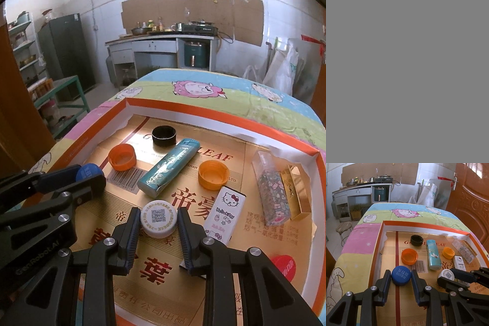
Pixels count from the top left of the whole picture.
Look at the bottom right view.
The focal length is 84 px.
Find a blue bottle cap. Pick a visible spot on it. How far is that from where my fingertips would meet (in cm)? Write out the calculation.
Where the fingertips would meet: at (401, 272), depth ≈ 13.1 cm
Blue bottle cap: at (401, 275), depth ≈ 11.4 cm
Ahead = object depth − fingertip depth = 11.4 − 13.1 = -1.7 cm
Right of the fingertips ≈ 0.0 cm
Down from the fingertips ≈ 0.1 cm
Total distance = √(ahead² + right² + down²) = √((-1.7)² + 0.0² + 0.1²) = 1.7 cm
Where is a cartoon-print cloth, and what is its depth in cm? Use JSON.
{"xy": [361, 242], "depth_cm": 18.2}
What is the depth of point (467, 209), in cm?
52.7
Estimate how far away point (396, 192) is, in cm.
152.0
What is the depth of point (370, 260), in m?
0.151
